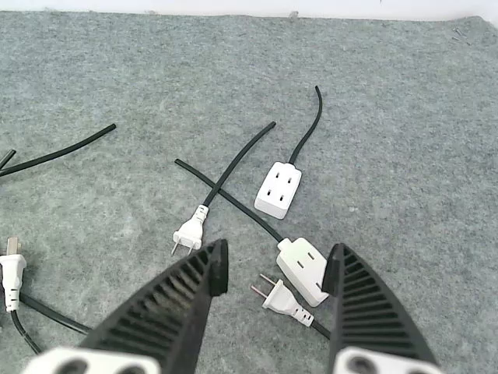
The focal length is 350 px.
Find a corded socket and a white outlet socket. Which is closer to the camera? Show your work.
Corded socket: at (278, 189), depth ~ 30.9 cm
White outlet socket: at (302, 269), depth ~ 27.4 cm
Depths: 27.4 < 30.9
Answer: white outlet socket
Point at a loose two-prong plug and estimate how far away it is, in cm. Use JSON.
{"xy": [274, 294], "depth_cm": 26.8}
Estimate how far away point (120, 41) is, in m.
0.417
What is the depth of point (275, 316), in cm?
27.3
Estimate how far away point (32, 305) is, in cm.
25.5
